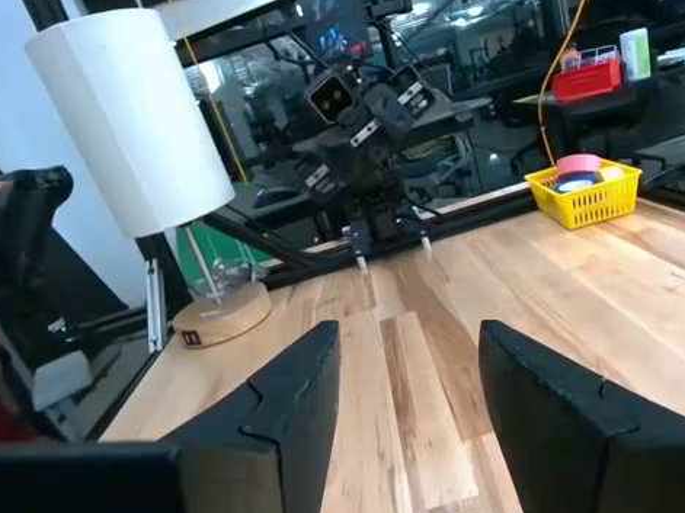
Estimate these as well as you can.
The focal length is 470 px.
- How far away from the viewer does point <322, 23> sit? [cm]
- 146.2cm.
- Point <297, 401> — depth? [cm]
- 6.8cm.
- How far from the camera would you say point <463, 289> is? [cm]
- 56.3cm.
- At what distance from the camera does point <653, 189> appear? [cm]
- 61.6cm.
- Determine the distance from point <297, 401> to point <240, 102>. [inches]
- 160.7in.
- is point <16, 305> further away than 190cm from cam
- No.
